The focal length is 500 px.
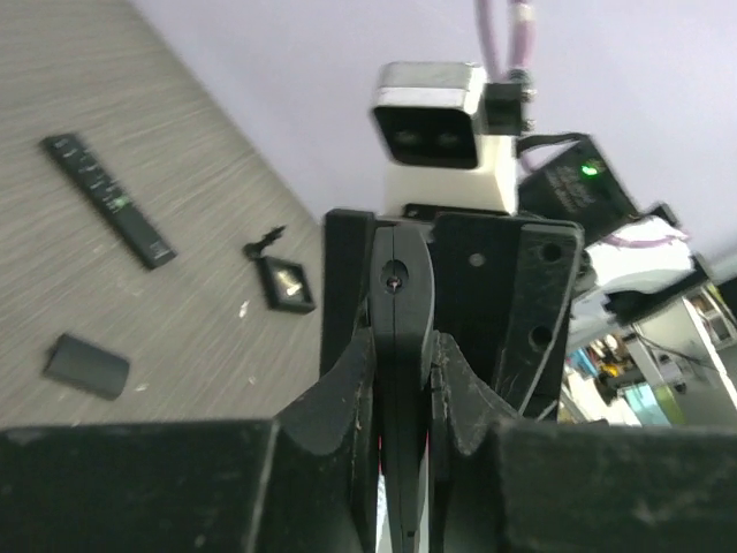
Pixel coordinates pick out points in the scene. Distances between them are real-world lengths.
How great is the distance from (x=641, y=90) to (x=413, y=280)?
0.746 m

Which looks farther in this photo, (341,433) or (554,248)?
(554,248)

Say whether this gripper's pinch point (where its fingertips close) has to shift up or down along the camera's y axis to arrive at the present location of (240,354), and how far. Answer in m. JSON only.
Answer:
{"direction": "down", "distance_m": 0.065}

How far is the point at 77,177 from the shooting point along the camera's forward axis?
0.488 m

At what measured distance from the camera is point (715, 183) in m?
0.723

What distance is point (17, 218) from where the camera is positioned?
43.4cm

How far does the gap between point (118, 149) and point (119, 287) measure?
0.179 metres

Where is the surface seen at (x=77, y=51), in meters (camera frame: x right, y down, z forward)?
(-0.331, -0.258, 0.594)

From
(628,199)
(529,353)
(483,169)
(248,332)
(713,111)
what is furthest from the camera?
(713,111)

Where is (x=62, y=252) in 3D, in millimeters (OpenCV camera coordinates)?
(-261, -20, 448)

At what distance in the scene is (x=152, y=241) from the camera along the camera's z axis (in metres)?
0.517

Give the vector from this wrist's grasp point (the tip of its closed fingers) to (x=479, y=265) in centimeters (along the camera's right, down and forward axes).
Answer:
(3.6, -2.3, 5.3)

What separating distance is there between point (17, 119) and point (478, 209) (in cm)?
47.2

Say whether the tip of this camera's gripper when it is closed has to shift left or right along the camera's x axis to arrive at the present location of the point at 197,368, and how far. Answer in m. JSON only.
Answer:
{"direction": "left", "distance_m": 0.173}

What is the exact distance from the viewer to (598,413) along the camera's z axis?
1.388 meters

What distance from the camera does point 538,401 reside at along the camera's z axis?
0.666ft

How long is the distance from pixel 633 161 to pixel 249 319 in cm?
60.7

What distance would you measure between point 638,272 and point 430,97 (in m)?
0.337

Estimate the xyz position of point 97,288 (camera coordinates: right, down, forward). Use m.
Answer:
(-0.236, 0.011, 0.455)

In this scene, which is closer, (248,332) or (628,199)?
(628,199)

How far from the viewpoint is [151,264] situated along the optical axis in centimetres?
50.8

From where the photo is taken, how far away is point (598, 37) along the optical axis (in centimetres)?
66.7

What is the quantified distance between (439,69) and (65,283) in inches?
15.05

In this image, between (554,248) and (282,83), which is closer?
(554,248)

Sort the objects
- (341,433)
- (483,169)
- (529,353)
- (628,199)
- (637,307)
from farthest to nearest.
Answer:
(637,307) → (628,199) → (483,169) → (529,353) → (341,433)

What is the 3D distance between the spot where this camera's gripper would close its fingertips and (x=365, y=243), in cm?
7.0

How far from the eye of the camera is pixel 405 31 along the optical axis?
70.9 cm
